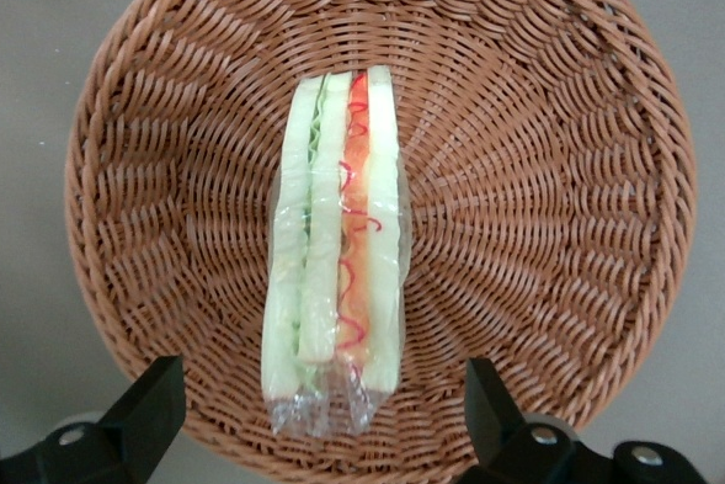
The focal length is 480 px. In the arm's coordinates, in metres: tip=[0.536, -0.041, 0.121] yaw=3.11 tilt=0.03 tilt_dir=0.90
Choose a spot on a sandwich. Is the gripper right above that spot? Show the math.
Sandwich: pixel (336, 243)
Going straight down, the gripper lands at: (328, 365)
Offset right in the picture: about 0.002 m
Offset up in the picture: about 0.036 m
Picture right, in the arm's axes = (cos(yaw), sin(yaw)) = (cos(3.11), sin(3.11)) = (-1.000, 0.032)
Picture up, in the arm's axes = (-sin(yaw), cos(yaw)) = (-0.032, -1.000)
Move = offset right * picture right + offset up * picture up = 0.002 * (-1.000, 0.032) + 0.036 * (-0.032, -1.000) = (-0.003, -0.036) m
New position = tip + move = (0.536, -0.041) + (-0.003, -0.036) = (0.533, -0.077) m
Length of the move = sqrt((-0.003)^2 + (-0.036)^2) = 0.036 m
Lined up (within 0.02 m)? 0.036 >= 0.02, so no
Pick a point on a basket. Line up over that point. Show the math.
Basket: pixel (545, 155)
Going straight down, the gripper lands at: (328, 365)
Offset right in the picture: about 0.109 m
Offset up in the picture: about 0.061 m
Picture right, in the arm's axes = (cos(yaw), sin(yaw)) = (cos(3.11), sin(3.11)) = (-1.000, 0.032)
Picture up, in the arm's axes = (-sin(yaw), cos(yaw)) = (-0.032, -1.000)
Move = offset right * picture right + offset up * picture up = 0.109 * (-1.000, 0.032) + 0.061 * (-0.032, -1.000) = (-0.111, -0.058) m
New position = tip + move = (0.536, -0.041) + (-0.111, -0.058) = (0.425, -0.099) m
Length of the move = sqrt((-0.111)^2 + (-0.058)^2) = 0.125 m
Lined up already (within 0.02 m)? 0.125 >= 0.02, so no
